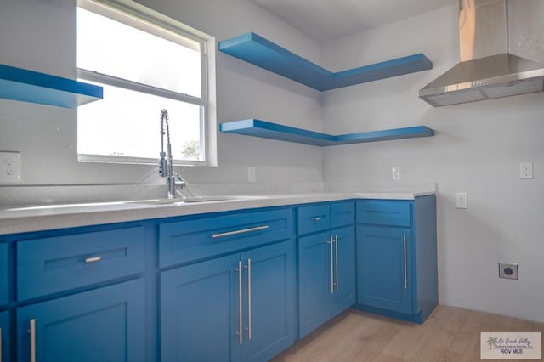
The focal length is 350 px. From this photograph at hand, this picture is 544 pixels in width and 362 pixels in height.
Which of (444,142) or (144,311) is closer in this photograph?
(144,311)

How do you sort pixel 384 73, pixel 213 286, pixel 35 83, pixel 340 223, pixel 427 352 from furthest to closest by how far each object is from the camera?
pixel 384 73, pixel 340 223, pixel 427 352, pixel 213 286, pixel 35 83

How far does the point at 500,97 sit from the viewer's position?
253 cm

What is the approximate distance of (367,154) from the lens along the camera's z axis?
320cm

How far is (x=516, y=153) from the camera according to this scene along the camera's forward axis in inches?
98.9

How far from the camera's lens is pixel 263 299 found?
68.7 inches

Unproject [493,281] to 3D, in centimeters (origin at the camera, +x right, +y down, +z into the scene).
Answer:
(166, 76, 260)

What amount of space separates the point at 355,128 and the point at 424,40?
92cm

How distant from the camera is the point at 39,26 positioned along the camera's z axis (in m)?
1.53

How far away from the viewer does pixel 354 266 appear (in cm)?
259

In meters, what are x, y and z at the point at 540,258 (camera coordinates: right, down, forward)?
(1.88, 0.55, 2.43)

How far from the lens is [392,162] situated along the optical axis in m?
3.06

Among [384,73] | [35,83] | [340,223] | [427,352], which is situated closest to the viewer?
[35,83]

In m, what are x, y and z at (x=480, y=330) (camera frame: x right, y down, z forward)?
(1.39, 1.00, 2.31)

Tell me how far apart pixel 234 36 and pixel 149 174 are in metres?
1.24

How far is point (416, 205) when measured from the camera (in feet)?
7.87

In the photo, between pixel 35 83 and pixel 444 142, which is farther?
pixel 444 142

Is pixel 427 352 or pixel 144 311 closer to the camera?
pixel 144 311

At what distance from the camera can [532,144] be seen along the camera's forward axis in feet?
8.05

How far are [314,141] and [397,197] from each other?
0.94 m

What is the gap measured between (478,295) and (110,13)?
315 cm

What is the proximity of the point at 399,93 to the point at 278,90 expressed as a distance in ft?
3.49

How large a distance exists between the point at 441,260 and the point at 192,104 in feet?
7.52
